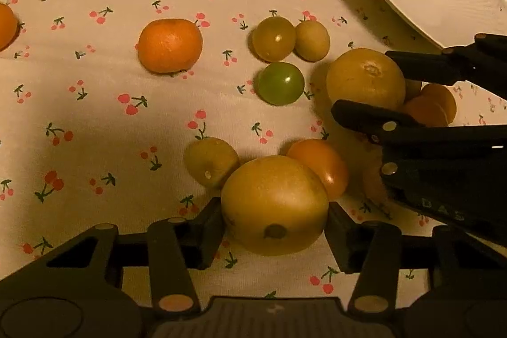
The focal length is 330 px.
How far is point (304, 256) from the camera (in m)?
0.18
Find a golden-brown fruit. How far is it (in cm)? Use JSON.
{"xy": [364, 76], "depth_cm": 19.3}
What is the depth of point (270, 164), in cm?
14.1
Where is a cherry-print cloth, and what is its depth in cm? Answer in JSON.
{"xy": [53, 136], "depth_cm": 15.7}
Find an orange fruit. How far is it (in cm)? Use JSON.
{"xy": [169, 44], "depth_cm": 17.5}
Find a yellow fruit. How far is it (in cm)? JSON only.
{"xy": [275, 203], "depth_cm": 13.2}
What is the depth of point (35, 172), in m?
0.15
